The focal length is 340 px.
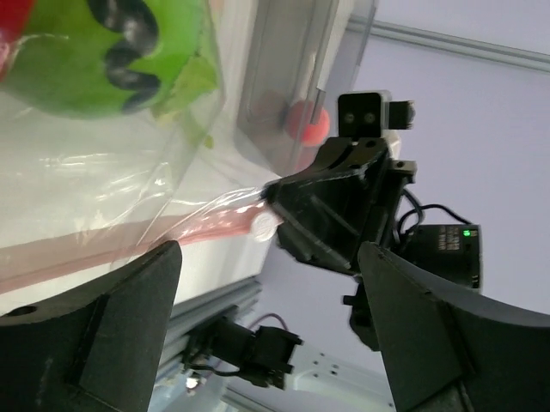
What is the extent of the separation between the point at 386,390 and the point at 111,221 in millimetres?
441

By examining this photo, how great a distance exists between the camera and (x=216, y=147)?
36.4cm

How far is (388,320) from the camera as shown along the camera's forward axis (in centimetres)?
11.7

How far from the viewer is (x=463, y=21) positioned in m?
0.735

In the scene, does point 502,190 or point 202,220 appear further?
point 502,190

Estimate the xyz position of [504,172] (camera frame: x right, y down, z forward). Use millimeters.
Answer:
(540, -86, 783)

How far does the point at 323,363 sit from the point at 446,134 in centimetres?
62.5

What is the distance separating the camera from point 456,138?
811mm

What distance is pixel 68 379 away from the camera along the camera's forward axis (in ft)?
0.226

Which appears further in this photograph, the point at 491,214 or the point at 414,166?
the point at 491,214

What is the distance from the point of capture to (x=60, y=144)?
0.607 ft

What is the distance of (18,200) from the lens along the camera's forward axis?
0.173 m

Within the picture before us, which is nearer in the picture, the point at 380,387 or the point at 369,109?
the point at 369,109

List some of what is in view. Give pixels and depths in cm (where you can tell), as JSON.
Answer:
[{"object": "zipper", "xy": [206, 225], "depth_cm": 41.1}, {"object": "bagged food", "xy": [103, 51]}]

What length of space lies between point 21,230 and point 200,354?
38.5cm

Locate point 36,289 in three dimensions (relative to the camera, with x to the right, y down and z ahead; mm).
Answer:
(-146, 49, 201)

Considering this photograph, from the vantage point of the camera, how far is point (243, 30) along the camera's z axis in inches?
13.18

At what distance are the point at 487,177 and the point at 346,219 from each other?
73.0cm
